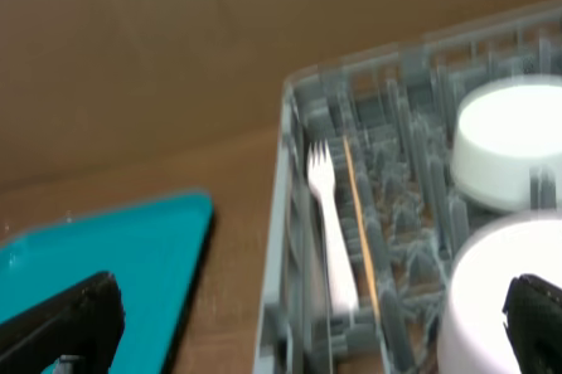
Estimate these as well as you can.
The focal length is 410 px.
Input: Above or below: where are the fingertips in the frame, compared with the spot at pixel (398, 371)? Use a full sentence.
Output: The fingertips appear above the spot at pixel (398, 371) in the frame.
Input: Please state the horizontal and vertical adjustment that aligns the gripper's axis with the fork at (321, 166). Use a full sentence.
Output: To line the gripper up with the fork at (321, 166) in its own frame, it should move 6 mm to the right and 100 mm down.
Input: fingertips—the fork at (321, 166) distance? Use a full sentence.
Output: The distance separating the fork at (321, 166) from the fingertips is 276 mm.
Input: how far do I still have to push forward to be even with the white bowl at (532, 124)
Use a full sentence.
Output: In the gripper's forward direction, the gap from the tips to the white bowl at (532, 124) measures 197 mm.
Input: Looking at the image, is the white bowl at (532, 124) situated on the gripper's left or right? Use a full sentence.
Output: To grasp the white bowl at (532, 124), the jaws have to slide right.
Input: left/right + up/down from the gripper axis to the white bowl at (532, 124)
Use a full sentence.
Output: The sideways and vertical offset from the gripper's axis to the white bowl at (532, 124) is 153 mm to the right and 34 mm down.
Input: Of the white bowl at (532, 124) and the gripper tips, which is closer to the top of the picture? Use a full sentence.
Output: The white bowl at (532, 124) is nearer the top of the picture than the gripper tips.
